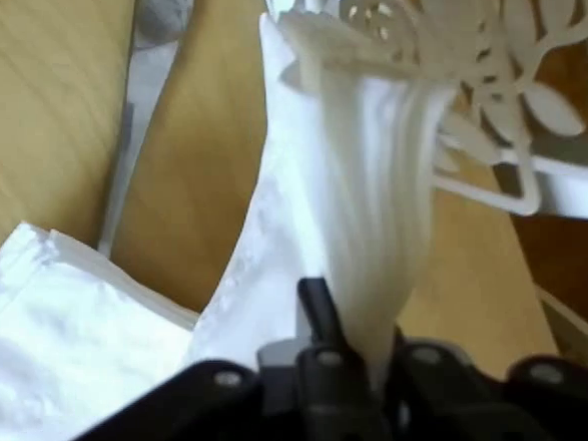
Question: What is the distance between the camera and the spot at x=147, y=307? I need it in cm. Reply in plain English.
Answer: 29.6 cm.

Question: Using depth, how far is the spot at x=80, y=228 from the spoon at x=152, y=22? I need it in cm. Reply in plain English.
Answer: It's about 9.2 cm.

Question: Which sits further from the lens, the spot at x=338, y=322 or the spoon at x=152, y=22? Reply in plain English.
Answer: the spoon at x=152, y=22

